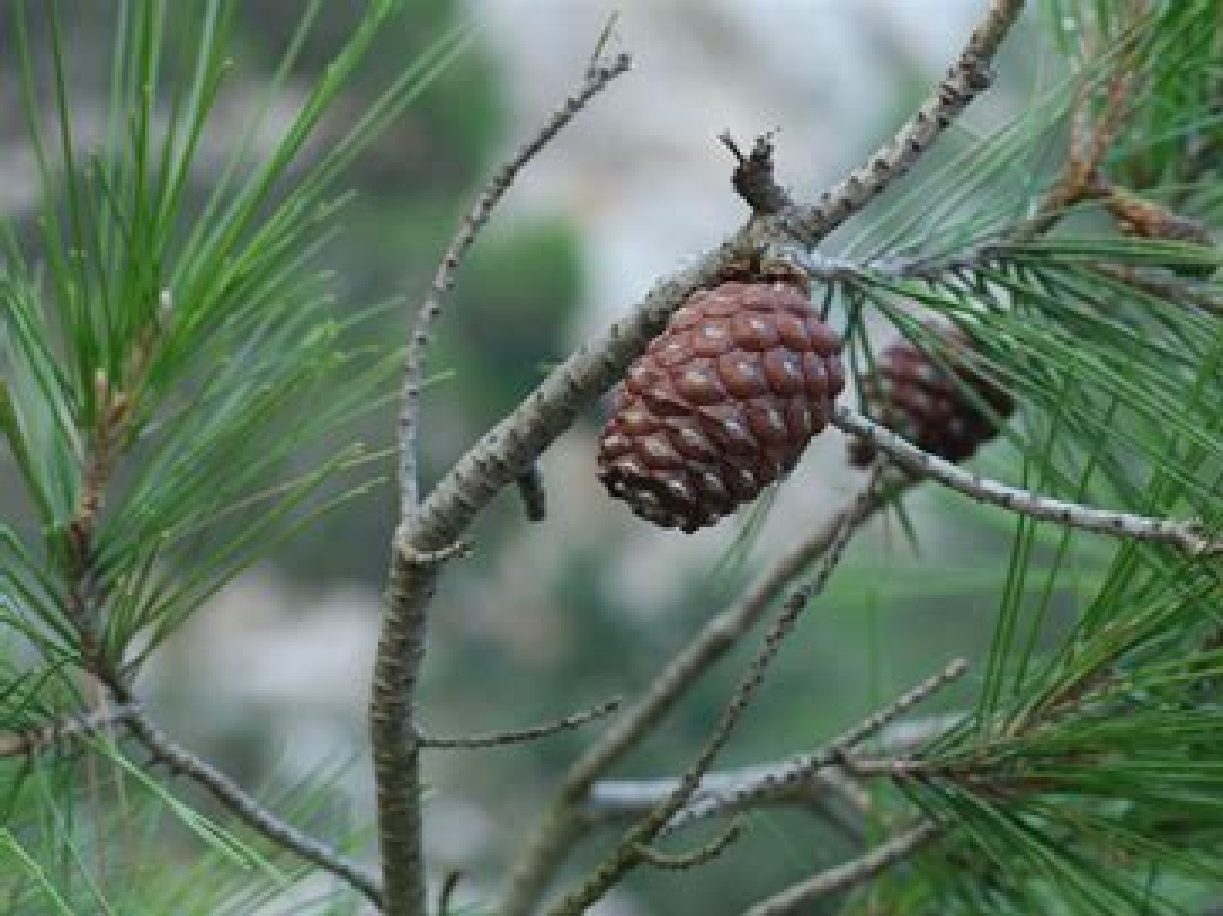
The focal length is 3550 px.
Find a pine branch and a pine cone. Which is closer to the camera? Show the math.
Pine branch: pixel (663, 809), depth ~ 98.5 cm
Pine cone: pixel (721, 403), depth ~ 88.8 cm
Depths: 88.8 < 98.5
Answer: pine cone
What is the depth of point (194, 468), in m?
1.076
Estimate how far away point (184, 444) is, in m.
1.094
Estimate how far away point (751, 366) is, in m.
0.888
